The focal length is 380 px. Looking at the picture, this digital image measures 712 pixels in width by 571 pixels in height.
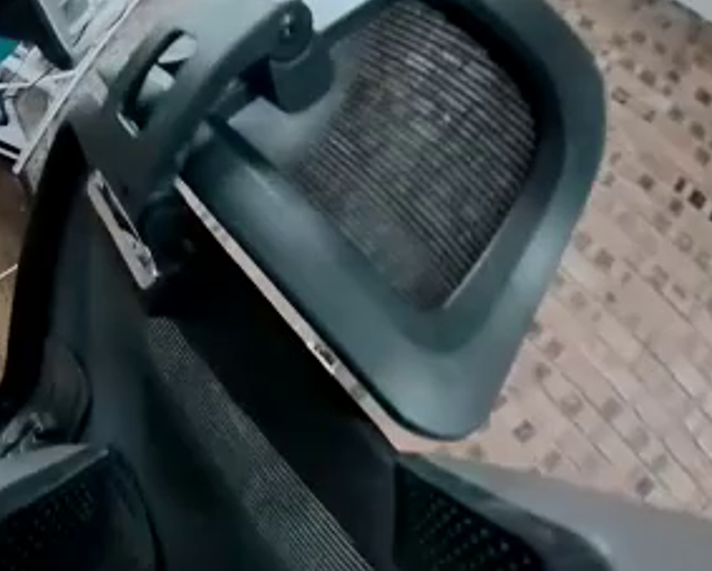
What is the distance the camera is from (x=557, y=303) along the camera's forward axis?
36.31 inches

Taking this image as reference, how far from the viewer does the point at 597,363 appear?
870 millimetres

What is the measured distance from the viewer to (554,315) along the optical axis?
921mm

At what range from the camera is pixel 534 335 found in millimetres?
932

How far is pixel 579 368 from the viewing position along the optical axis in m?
0.880
